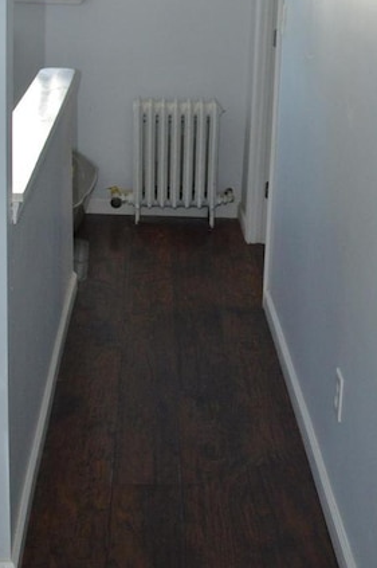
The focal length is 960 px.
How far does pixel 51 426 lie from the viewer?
10.4 feet

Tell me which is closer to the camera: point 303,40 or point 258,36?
point 303,40

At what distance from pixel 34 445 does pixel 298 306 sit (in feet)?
3.21

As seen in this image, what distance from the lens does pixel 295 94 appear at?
329 centimetres

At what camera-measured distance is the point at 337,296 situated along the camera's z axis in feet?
8.45

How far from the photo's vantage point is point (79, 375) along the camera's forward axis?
11.6 ft

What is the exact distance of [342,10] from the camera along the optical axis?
248cm

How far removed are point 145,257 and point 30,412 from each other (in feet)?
6.73

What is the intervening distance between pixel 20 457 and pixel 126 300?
1.70m

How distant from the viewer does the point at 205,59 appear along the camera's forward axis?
516 centimetres

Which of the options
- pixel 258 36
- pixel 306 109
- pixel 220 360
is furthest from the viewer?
pixel 258 36

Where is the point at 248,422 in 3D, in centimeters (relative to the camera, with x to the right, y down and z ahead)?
(20, 45, 324)

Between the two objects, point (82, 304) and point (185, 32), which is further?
point (185, 32)

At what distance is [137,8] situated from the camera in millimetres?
5076

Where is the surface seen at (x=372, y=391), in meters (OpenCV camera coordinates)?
(0.41, 0.24, 2.19)

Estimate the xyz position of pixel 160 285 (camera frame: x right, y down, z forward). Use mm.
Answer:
(-126, 1, 4391)

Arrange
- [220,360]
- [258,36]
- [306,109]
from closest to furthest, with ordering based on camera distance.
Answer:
1. [306,109]
2. [220,360]
3. [258,36]

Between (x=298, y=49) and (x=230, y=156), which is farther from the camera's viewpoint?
(x=230, y=156)

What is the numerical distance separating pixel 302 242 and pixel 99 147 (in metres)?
2.45

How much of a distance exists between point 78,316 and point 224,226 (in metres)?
1.53

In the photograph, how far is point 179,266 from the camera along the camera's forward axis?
4642 mm

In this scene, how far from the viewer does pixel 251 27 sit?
5016mm

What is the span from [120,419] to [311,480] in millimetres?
682
